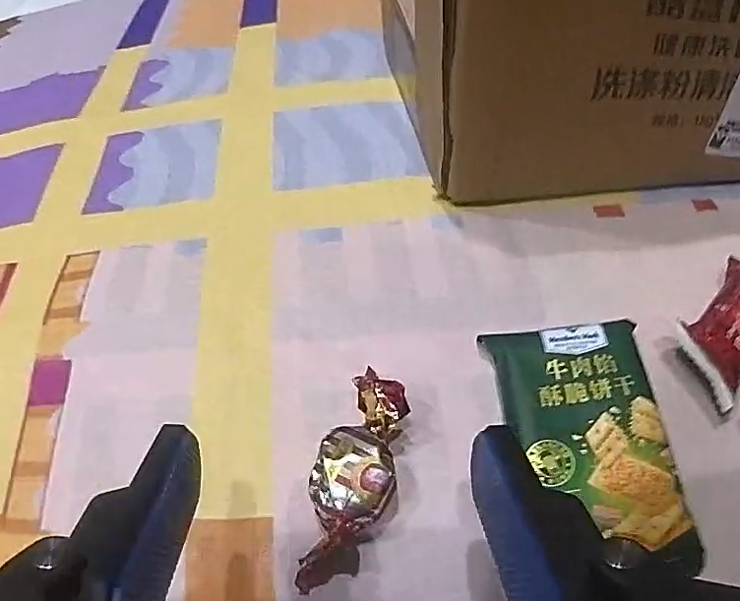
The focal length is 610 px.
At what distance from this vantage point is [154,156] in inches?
10.72

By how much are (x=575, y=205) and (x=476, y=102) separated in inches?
2.73

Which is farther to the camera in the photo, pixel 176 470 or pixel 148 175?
pixel 148 175

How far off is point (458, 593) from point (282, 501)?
0.06 m

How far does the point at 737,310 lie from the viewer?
17.7 centimetres

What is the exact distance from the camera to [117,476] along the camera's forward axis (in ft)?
0.55

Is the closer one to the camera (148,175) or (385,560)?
(385,560)

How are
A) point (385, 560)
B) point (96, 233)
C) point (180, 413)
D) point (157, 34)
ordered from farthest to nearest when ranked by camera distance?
point (157, 34)
point (96, 233)
point (180, 413)
point (385, 560)

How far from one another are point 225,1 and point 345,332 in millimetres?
326

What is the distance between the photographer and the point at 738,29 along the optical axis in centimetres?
17.9

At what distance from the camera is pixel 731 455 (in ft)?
0.54

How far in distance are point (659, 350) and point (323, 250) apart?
0.13 meters

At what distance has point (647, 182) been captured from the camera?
0.24 meters

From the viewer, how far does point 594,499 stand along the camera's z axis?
5.84 inches

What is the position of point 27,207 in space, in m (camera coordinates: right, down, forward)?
(-0.163, -0.044, 0.254)

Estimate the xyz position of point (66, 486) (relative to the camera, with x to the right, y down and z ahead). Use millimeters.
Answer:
(-93, 58, 164)

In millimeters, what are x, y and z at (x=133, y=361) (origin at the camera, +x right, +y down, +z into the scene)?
(-80, 21, 195)

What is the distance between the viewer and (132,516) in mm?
86

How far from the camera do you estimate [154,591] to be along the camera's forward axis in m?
0.09

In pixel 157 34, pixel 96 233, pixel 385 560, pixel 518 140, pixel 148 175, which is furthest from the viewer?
pixel 157 34

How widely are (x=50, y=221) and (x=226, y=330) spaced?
0.11 metres

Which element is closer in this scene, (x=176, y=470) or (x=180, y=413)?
(x=176, y=470)

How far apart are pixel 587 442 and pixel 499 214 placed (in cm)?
10.7
